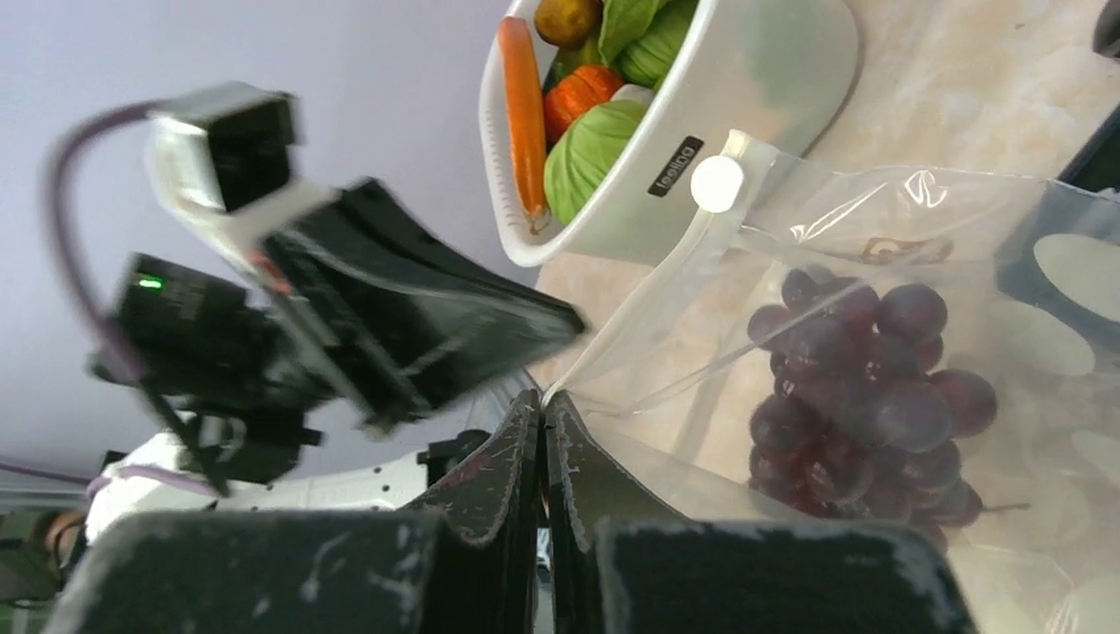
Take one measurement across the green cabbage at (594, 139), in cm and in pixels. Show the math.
Actual size ≈ 8.8 cm
Edge pixels: (548, 203), (624, 100)
Size in pixels = √((624 − 548)² + (203 − 100)²) = 128 px
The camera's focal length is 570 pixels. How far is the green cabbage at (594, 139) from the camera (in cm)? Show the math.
Distance from the camera = focal length × actual size ÷ size in pixels = 570 × 8.8 ÷ 128 = 39.2 cm
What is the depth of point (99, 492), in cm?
43.4
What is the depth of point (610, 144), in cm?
37.8
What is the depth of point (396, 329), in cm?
23.7
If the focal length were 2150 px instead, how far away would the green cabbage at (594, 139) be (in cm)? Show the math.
Distance from the camera = focal length × actual size ÷ size in pixels = 2150 × 8.8 ÷ 128 = 147.8 cm
